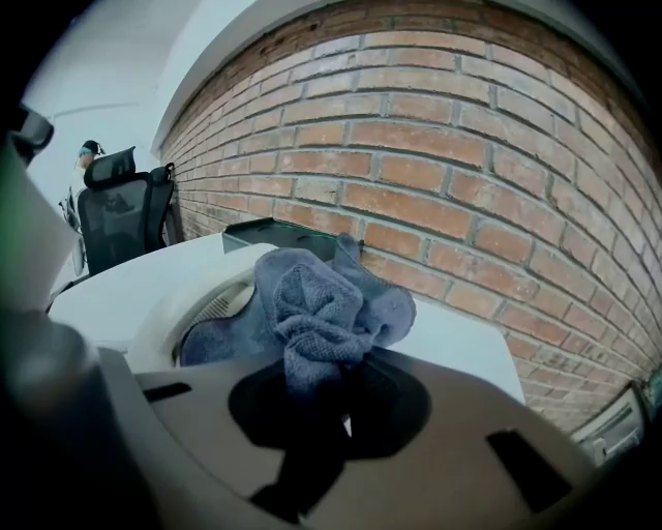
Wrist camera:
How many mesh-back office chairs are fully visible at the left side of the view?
There is one mesh-back office chair there.
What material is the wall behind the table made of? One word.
Brick
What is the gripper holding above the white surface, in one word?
Cloth
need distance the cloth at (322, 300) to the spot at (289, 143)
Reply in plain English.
Taking depth into account, the cloth at (322, 300) and the spot at (289, 143) are 38.3 cm apart.
